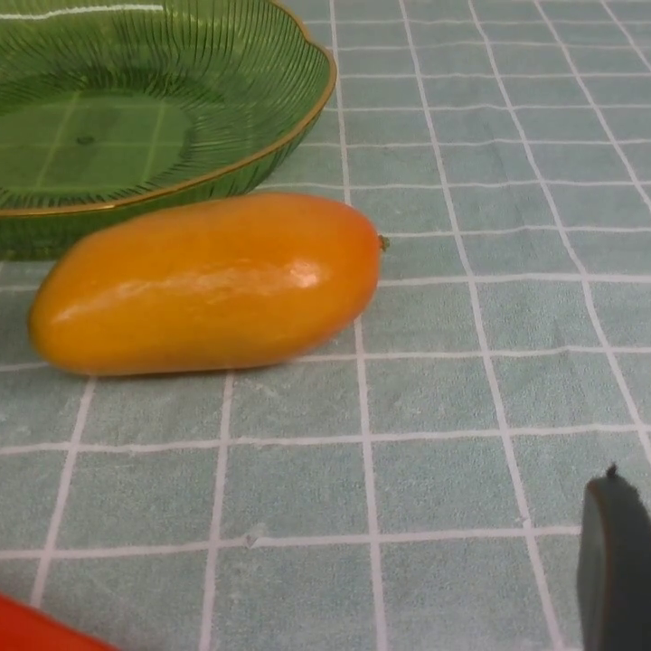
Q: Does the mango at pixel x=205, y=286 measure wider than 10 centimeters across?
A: Nope.
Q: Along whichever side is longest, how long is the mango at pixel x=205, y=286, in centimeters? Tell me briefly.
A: From one end to the other, the mango at pixel x=205, y=286 is roughly 11.3 centimeters.
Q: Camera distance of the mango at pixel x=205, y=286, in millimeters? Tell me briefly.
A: The z-distance from the camera to the mango at pixel x=205, y=286 is 260 millimeters.
